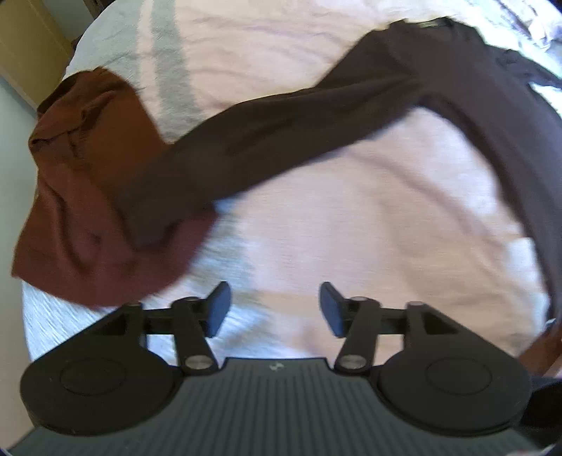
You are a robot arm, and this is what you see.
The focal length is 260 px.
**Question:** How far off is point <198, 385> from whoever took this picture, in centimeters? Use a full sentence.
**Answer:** The camera sees point <198, 385> at a depth of 5.2 centimeters.

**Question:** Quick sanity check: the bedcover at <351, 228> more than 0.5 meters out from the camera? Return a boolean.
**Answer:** False

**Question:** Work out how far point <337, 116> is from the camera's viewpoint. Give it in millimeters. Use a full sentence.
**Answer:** Seen from the camera, point <337, 116> lies at a depth of 304 millimeters.

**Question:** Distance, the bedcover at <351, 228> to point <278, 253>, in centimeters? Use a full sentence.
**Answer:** The actual distance between the bedcover at <351, 228> and point <278, 253> is close to 8.1 centimeters.

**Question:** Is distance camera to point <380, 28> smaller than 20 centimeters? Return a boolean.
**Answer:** False

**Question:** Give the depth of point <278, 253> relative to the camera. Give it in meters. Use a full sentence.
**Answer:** The camera sees point <278, 253> at a depth of 0.261 meters.

